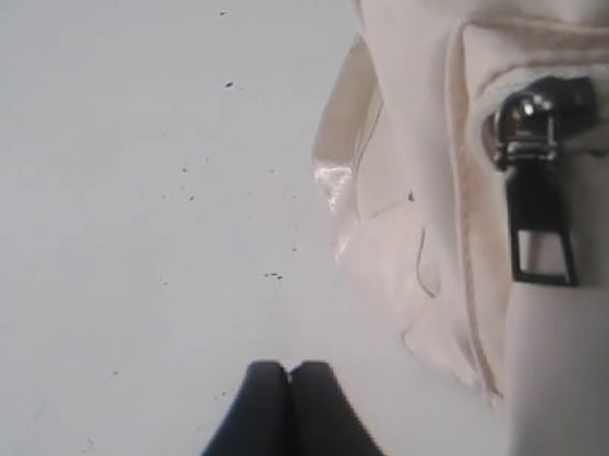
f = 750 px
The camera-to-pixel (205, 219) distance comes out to 319 mm.
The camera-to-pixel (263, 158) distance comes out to 333 mm.
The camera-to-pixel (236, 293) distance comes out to 285 mm.
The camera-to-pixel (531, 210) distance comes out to 108 mm.
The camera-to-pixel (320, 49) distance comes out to 377 mm.
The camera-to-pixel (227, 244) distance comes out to 305 mm.
